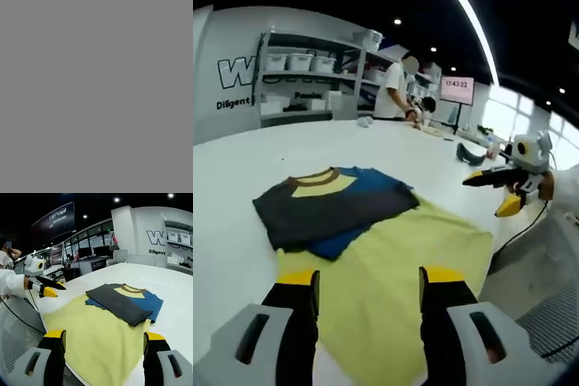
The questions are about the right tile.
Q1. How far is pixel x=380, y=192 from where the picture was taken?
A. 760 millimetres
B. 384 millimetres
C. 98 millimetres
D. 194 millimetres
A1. B.

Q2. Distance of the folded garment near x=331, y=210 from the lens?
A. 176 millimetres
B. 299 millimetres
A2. B.

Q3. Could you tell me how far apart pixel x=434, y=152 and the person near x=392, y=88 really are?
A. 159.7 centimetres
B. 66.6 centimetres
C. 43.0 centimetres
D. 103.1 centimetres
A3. D.

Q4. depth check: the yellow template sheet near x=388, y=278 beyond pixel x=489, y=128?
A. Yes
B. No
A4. B.

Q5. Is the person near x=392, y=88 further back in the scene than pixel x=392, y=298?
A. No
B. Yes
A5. B.

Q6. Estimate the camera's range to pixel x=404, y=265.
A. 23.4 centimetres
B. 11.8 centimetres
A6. A.

